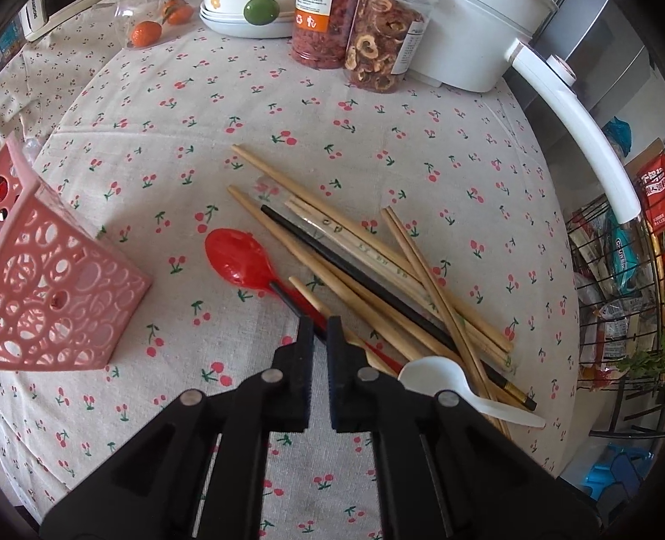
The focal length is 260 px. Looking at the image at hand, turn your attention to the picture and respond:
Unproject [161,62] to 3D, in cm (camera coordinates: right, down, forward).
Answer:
(-17.9, -22.0, 16.3)

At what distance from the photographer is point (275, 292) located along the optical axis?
0.13 m

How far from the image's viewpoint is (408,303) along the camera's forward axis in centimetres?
14.7

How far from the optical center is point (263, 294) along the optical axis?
133 mm

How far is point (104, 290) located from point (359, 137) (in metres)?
0.19

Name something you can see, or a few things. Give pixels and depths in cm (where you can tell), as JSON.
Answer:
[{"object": "red spoon", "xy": [240, 257], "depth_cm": 13.4}, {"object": "pink holder", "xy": [56, 298]}, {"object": "desk", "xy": [416, 119], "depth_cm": 19.1}]

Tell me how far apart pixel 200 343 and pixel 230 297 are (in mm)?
30

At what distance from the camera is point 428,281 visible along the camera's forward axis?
0.467ft

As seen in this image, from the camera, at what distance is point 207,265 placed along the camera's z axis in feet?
0.43

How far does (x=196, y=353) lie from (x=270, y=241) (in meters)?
0.07

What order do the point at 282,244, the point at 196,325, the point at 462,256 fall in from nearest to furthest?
the point at 196,325, the point at 282,244, the point at 462,256

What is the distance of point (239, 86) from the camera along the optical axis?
0.17m

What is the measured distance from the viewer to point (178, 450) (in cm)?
4.5

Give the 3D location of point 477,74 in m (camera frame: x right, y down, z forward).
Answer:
(0.155, -0.201, 0.183)

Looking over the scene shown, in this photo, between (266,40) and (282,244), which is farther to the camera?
(266,40)

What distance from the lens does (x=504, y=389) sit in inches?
5.42

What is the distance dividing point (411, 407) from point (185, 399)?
2.65 inches

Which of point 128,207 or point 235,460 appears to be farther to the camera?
point 128,207
